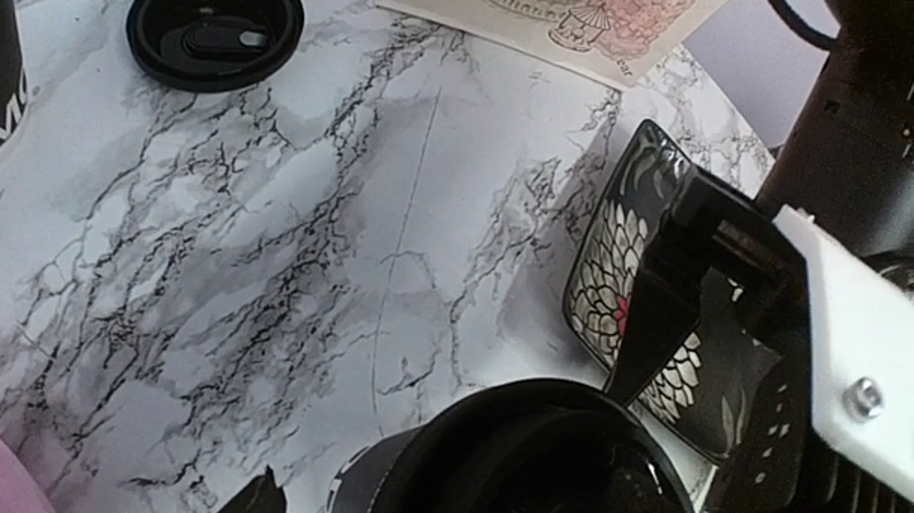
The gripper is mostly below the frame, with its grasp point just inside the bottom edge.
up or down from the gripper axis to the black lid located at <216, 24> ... up
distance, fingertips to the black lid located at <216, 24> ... 248 mm
